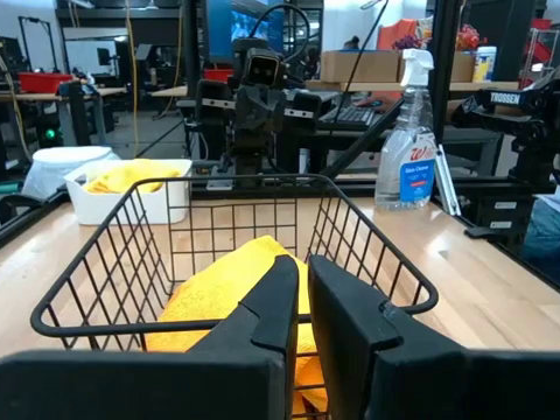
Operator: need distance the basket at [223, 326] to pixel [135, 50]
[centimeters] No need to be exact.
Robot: The distance of the basket at [223, 326] from pixel [135, 50] is about 568 cm.
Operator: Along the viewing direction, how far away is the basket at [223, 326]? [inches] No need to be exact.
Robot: The basket at [223, 326] lies at roughly 3 in from the camera.
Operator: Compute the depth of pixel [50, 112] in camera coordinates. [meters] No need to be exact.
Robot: In this image, the depth of pixel [50, 112] is roughly 4.62 m.
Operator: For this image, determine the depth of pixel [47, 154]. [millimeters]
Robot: Pixel [47, 154] appears at a camera distance of 2344 mm.
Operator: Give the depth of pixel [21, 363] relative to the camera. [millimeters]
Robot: Pixel [21, 363] lies at roughly 34 mm from the camera.
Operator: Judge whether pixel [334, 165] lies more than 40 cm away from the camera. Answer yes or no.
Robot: yes
